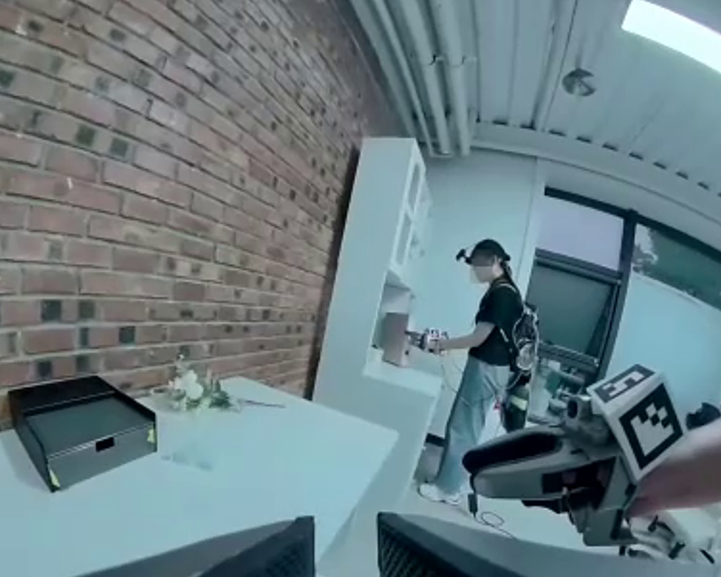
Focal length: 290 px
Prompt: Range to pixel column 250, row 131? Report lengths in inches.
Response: That's 34.0 in.

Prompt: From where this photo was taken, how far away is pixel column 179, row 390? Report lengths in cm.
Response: It's roughly 56.2 cm from the lens.

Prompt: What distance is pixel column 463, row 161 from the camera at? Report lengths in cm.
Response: I'd estimate 257.2 cm.

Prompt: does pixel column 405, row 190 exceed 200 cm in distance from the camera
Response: nope

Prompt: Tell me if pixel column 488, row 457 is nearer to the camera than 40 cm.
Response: yep

